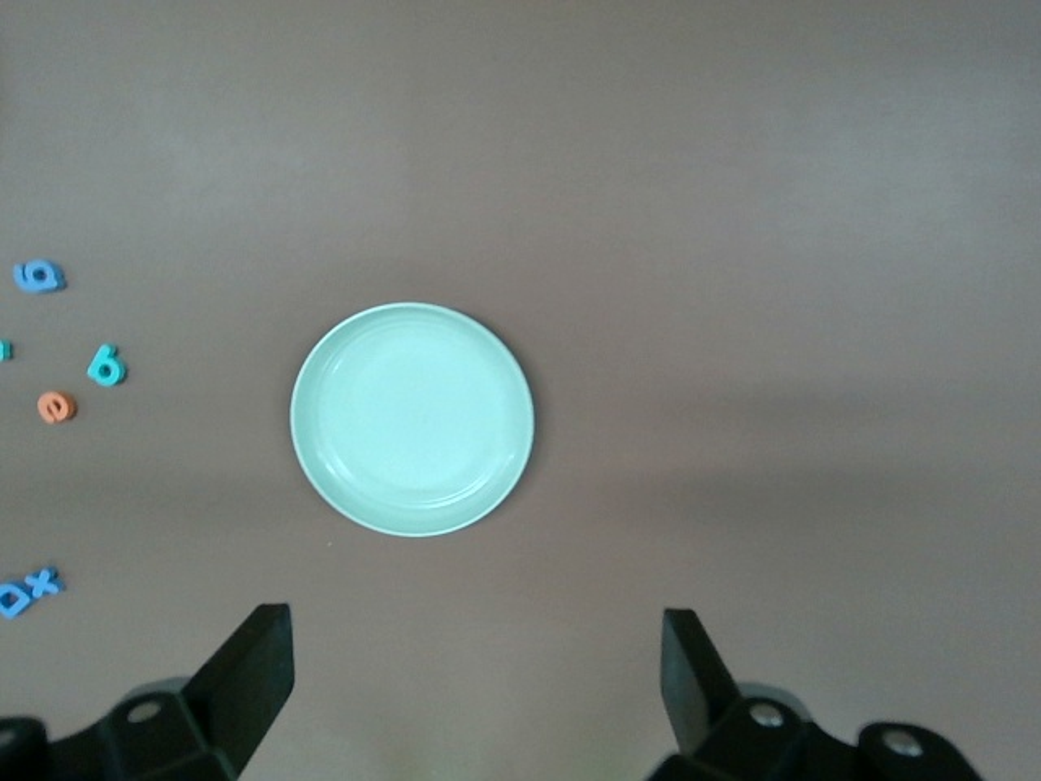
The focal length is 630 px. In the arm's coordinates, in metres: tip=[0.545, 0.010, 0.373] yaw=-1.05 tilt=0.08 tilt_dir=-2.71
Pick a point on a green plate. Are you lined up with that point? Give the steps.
Green plate: pixel (412, 417)
Spot straight below the gripper: (509, 381)
Error right in the image ~ -0.083 m
Error up in the image ~ -0.033 m
Image right, in the arm's axes = (cos(yaw), sin(yaw)) = (cos(-1.05), sin(-1.05)) = (0.498, -0.867)
Image up, in the arm's axes = (-sin(yaw), cos(yaw)) = (0.867, 0.498)
Move = error right * image right + error up * image up = -0.083 * (0.498, -0.867) + (-0.033) * (0.867, 0.498) = (-0.070, 0.056) m
New position = tip + move = (0.545, 0.010) + (-0.070, 0.056) = (0.475, 0.066) m
Length of the move = sqrt((-0.070)**2 + 0.056**2) = 0.090 m
Lined up (within 0.02 m)? 0.090 >= 0.02, so no
